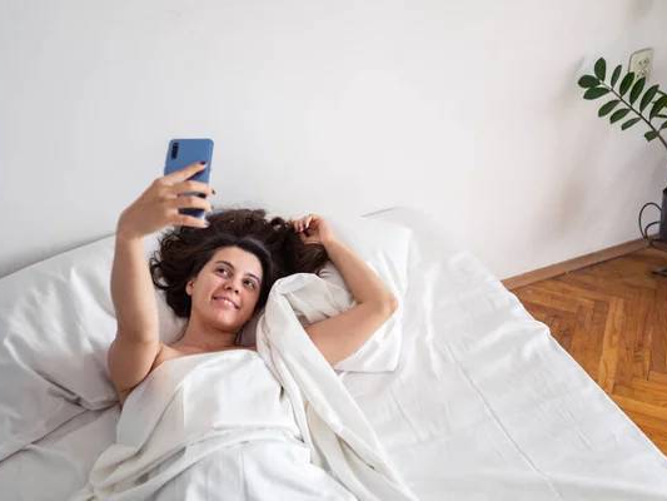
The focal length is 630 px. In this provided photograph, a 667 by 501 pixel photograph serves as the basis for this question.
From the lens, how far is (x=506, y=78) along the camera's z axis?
166 cm

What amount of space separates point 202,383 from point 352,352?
0.31 m

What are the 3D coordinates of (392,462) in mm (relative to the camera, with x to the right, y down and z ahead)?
(102, 368, 1096)

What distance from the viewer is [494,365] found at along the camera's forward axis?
1.28 metres

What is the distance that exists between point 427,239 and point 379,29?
51 cm

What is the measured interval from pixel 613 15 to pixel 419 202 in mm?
721

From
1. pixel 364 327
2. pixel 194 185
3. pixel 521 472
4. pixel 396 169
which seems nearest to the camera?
pixel 194 185

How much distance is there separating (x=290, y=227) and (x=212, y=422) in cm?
51

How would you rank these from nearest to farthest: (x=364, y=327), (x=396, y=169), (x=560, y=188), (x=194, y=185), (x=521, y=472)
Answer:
1. (x=194, y=185)
2. (x=521, y=472)
3. (x=364, y=327)
4. (x=396, y=169)
5. (x=560, y=188)

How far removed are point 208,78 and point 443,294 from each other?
0.70 metres

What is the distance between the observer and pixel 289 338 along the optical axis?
47.3 inches

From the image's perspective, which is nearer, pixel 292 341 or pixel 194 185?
pixel 194 185

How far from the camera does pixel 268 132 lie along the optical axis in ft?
4.76

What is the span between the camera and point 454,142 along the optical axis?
5.60 feet

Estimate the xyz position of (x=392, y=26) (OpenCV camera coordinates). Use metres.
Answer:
(0.13, -0.51, 1.45)

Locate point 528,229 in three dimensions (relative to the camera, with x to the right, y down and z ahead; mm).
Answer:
(627, -66, 2026)

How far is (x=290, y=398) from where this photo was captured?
1.16 m

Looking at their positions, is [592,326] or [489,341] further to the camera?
[592,326]

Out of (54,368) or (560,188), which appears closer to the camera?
(54,368)

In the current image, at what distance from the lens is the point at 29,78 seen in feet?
3.87

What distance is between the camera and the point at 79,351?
1.18 meters

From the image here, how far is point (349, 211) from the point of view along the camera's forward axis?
5.50 feet

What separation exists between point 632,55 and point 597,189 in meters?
0.44
